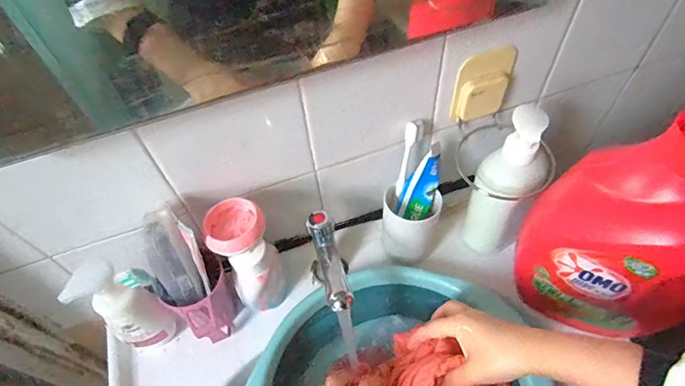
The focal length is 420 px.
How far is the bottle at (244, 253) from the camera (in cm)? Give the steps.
Edges: (224, 199), (268, 310)
Actual size ≈ 13.9 cm
Apparent size = √((268 - 224)² + (310 - 199)²) = 119 px
Depth = focal length × actual size / apparent size = 420 × 13.9 / 119 = 49.1 cm
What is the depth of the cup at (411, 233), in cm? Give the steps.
Edges: (394, 186), (394, 260)
Actual size ≈ 9.6 cm
Apparent size = 260 - 186 = 74 px
Depth = focal length × actual size / apparent size = 420 × 9.6 / 74 = 54.5 cm
